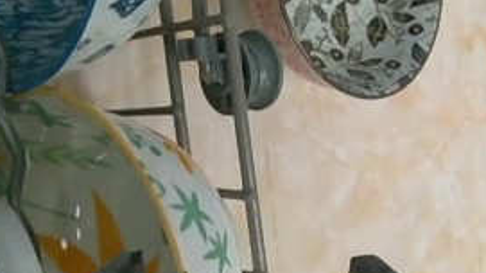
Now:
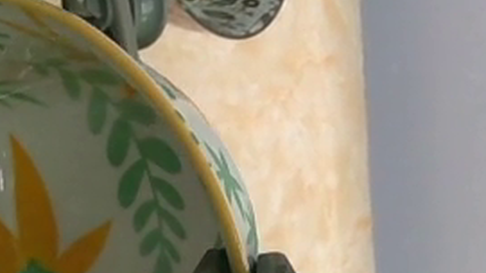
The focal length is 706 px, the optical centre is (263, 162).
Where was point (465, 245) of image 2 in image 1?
out of view
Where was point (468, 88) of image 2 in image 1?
out of view
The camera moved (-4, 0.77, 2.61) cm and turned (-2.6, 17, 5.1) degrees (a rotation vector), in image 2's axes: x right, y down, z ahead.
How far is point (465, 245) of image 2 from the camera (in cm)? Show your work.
Match in image 1: out of view, so can't triangulate
Depth: about 57.3 cm
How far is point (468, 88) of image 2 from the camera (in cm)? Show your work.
Match in image 1: out of view, so can't triangulate
Depth: about 55.9 cm
